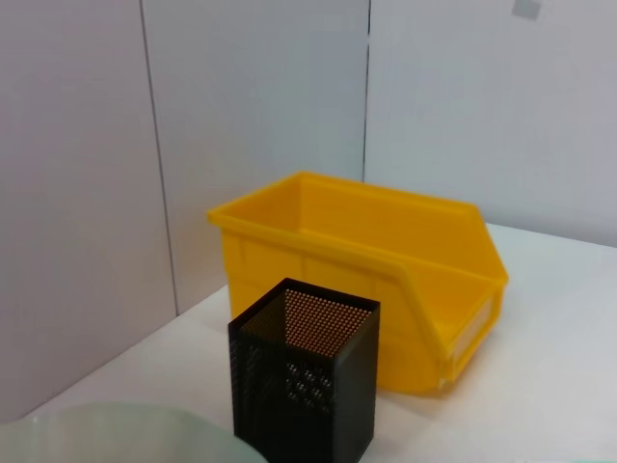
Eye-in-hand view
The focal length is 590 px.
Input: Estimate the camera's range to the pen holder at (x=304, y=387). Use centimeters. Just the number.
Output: 33.4
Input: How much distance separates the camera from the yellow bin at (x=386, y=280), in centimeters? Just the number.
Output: 40.8
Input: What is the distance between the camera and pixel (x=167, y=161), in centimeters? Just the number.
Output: 50.1
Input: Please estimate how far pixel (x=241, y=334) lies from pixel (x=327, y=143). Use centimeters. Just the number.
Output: 43.3
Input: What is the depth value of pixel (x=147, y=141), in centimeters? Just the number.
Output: 47.8
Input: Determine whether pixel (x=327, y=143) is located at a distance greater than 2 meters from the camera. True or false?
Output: False.
